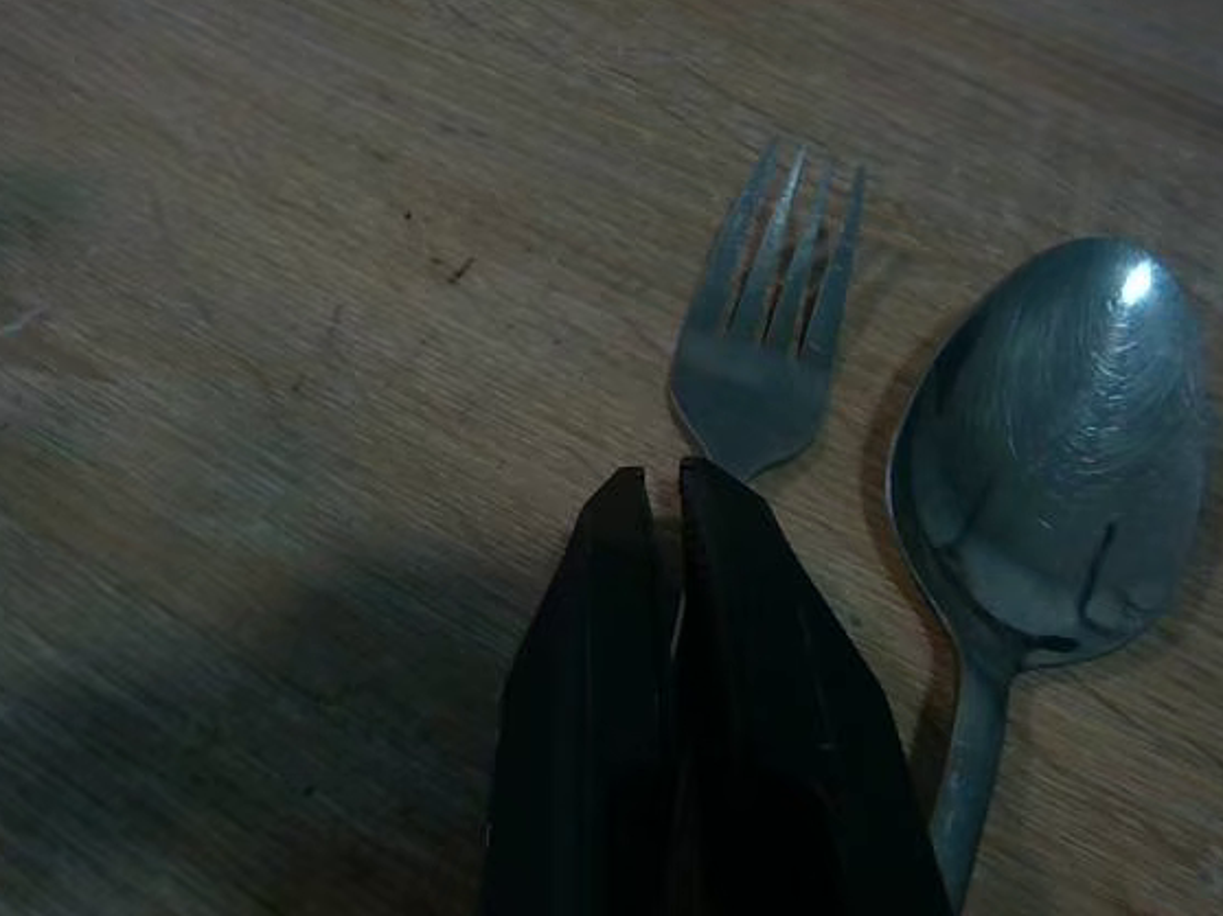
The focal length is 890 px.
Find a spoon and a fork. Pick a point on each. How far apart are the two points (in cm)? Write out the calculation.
Spoon: at (1050, 448), depth ≈ 10.5 cm
Fork: at (766, 336), depth ≈ 12.4 cm
Offset in the image plane ≈ 3.3 cm
Depth offset = 12.4 - 10.5 = 1.9 cm
Total distance = √(offset in the image plane² + depth offset²) = √(3.3² + 1.9²) = 3.8 cm
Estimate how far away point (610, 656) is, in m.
0.072
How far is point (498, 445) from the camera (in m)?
0.114
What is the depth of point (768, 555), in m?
0.084
